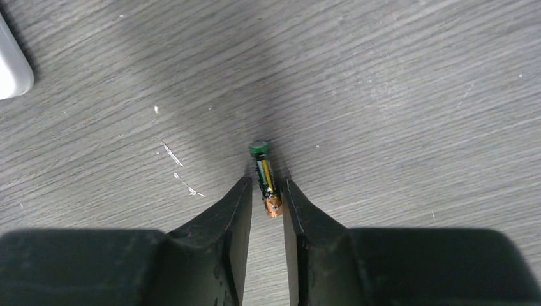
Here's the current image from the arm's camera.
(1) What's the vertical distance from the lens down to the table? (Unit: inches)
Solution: 5.0
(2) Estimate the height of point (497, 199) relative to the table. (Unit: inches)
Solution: 0.0
